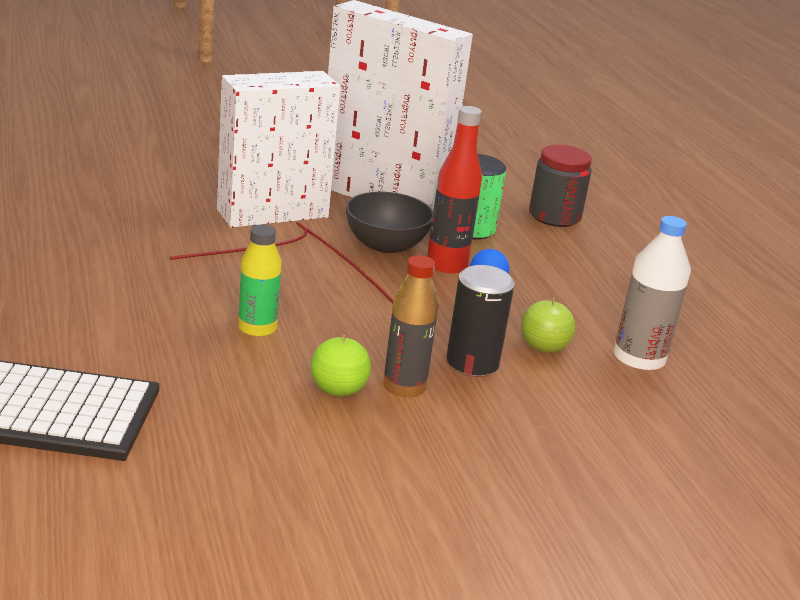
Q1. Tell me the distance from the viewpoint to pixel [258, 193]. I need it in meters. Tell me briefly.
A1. Looks like 1.63 m.

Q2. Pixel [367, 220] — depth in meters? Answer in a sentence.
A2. It's 1.67 m away.

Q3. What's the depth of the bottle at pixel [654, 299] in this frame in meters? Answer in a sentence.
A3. That's 1.38 m.

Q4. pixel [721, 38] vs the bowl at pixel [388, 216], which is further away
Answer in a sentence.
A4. It's pixel [721, 38].

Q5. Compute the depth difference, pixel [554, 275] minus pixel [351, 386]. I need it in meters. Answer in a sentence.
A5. Pixel [554, 275] is farther by 0.35 m.

